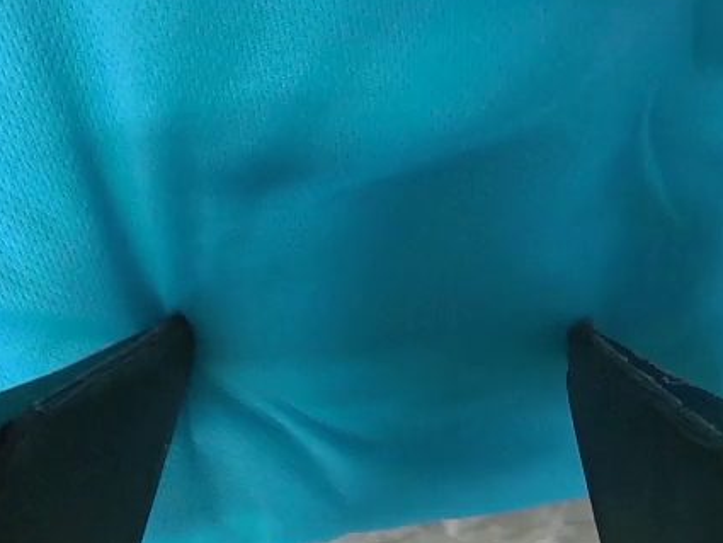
Q1. For this image, determine the depth of the cloth seen at (370,102). Don't use digits.
A1. Twelve centimetres.

Q2. For this image, determine the depth of pixel (693,80). Don't use digits.
A2. Thirteen centimetres.

Q3. For this image, determine the depth of pixel (700,421). Don't use digits.
A3. Nine centimetres.

Q4. For this image, determine the depth of pixel (295,252). Don't use digits.
A4. Fourteen centimetres.

